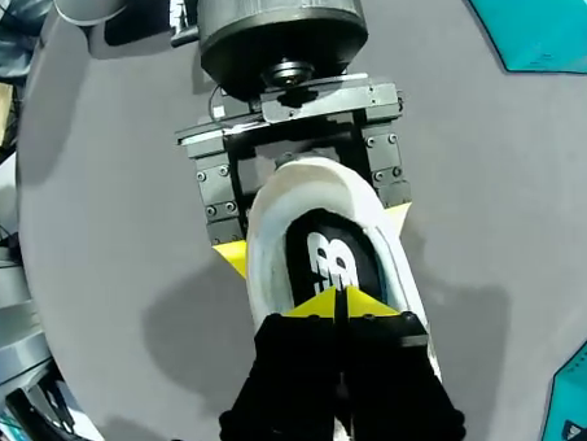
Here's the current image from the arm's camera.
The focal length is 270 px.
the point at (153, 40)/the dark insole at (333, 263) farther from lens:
the point at (153, 40)
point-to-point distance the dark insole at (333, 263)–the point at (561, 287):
0.293 meters
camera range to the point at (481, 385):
0.202 meters
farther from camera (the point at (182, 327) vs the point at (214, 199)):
the point at (182, 327)
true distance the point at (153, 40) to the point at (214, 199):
0.202 meters
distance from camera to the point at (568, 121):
0.199 meters
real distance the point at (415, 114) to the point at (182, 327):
0.269 meters
